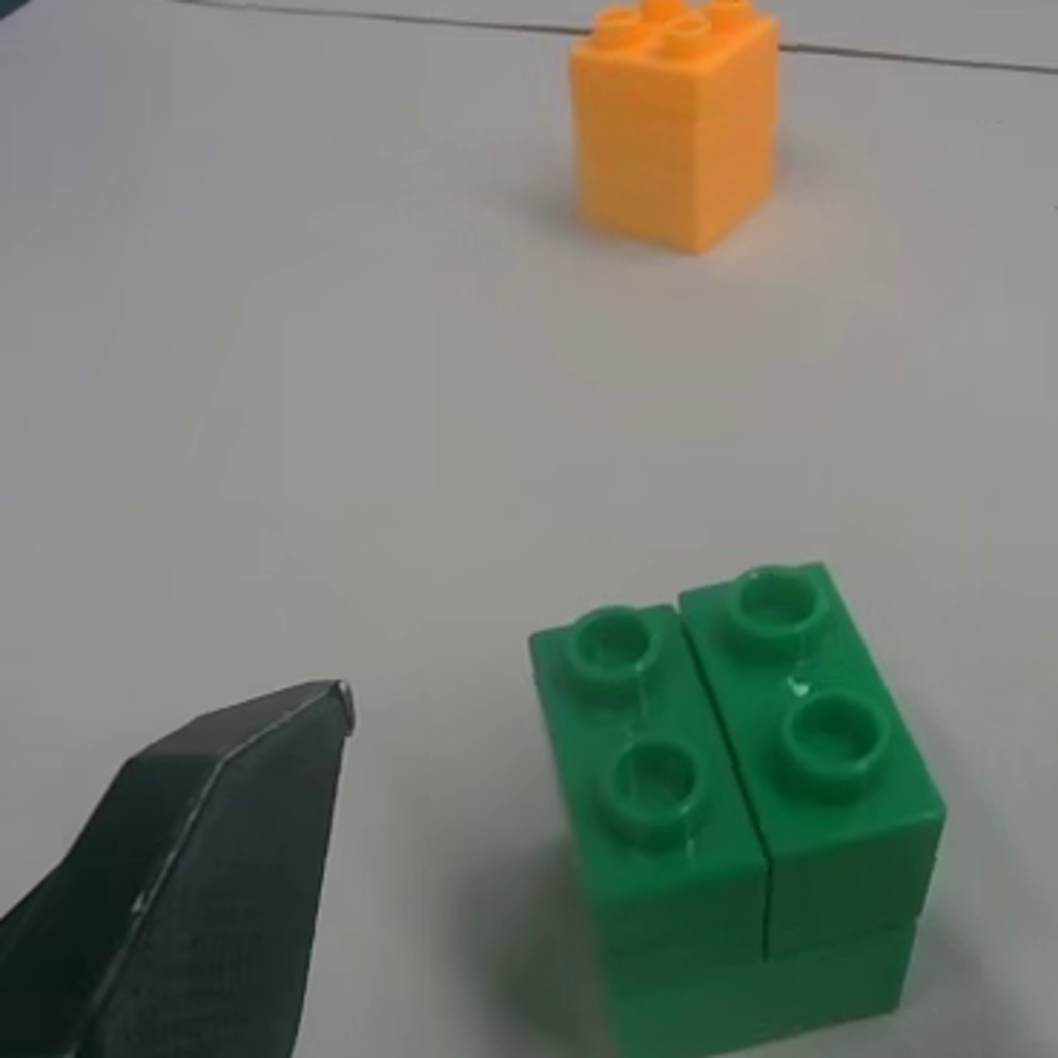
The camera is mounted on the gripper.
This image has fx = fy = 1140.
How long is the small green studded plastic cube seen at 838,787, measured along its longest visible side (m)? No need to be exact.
Estimated 0.03 meters.

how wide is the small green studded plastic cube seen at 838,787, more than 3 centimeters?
No

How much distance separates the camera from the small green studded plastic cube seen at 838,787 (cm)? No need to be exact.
Depth: 9 centimeters.

